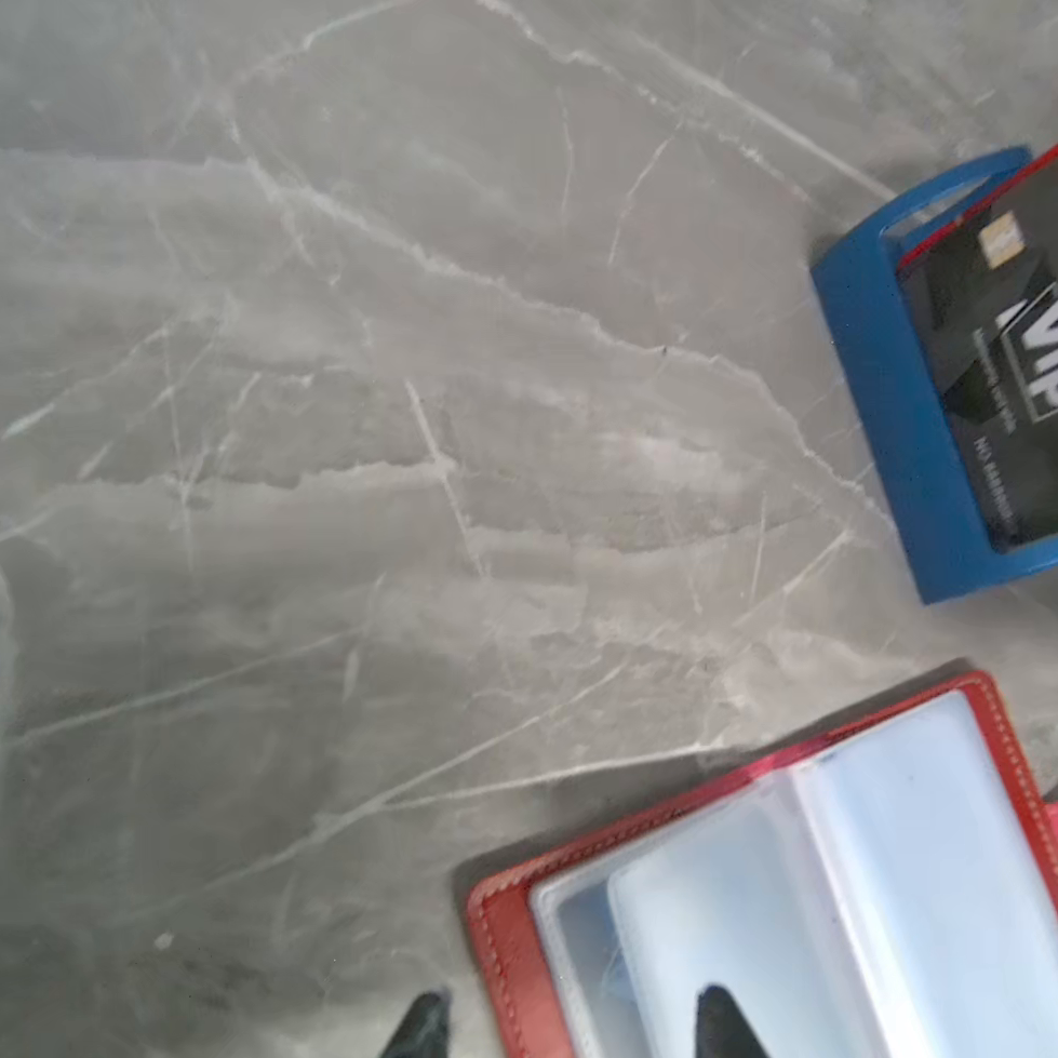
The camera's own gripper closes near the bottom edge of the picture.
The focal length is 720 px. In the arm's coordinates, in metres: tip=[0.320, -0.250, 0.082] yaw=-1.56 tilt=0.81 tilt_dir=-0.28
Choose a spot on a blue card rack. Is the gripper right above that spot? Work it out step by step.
Blue card rack: at (954, 562)
Going straight down, the gripper lands at: (500, 952)
Offset right in the image ~ 0.125 m
Offset up in the image ~ 0.093 m
Image right, in the arm's axes = (cos(yaw), sin(yaw)) = (cos(-1.56), sin(-1.56)) = (0.011, -1.000)
Image up, in the arm's axes = (-sin(yaw), cos(yaw)) = (1.000, 0.011)
Move = offset right * image right + offset up * image up = 0.125 * (0.011, -1.000) + 0.093 * (1.000, 0.011) = (0.094, -0.124) m
Goal = tip + move = (0.320, -0.250) + (0.094, -0.124) = (0.414, -0.374) m
Distance to move = sqrt(0.094**2 + (-0.124)**2) = 0.156 m
Lined up (within 0.02 m)? 0.156 >= 0.02, so no
